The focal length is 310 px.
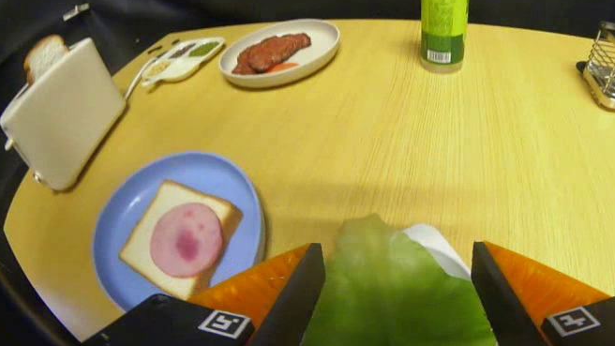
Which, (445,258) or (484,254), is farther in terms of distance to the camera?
(445,258)

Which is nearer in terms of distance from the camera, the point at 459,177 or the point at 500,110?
the point at 459,177

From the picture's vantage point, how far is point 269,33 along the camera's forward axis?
52.2cm

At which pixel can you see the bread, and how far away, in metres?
(176,237), 0.246 metres

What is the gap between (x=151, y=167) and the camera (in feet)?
1.02

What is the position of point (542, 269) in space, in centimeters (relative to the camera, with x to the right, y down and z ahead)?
(9.0, 5.1, 9.3)

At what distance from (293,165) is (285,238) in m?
0.09

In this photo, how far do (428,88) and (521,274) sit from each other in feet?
1.04

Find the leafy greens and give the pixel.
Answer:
(396, 317)

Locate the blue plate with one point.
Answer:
(134, 204)

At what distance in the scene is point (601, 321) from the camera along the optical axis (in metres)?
0.05

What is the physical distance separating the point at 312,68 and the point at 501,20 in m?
0.42

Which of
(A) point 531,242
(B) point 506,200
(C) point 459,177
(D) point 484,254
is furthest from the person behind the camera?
(C) point 459,177

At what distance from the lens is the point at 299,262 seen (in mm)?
140

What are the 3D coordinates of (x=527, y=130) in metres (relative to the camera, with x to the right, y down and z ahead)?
(0.234, -0.047, 0.266)

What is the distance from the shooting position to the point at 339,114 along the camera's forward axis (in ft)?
1.16

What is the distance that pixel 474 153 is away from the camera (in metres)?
0.27

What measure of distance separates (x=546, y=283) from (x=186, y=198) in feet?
0.92

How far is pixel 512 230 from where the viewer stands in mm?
203

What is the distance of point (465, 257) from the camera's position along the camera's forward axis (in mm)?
201
